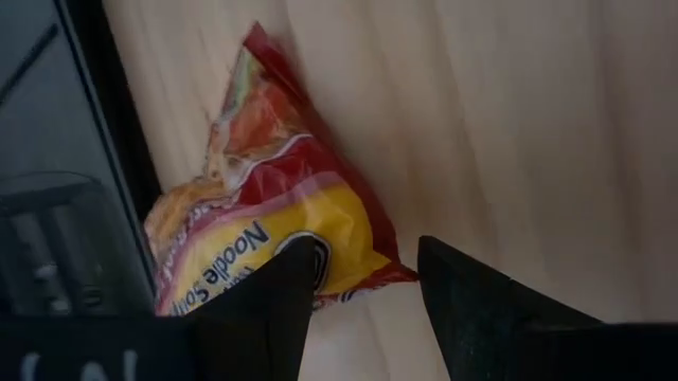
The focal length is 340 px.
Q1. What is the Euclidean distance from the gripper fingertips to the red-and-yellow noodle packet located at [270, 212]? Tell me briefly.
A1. roughly 1.6 inches

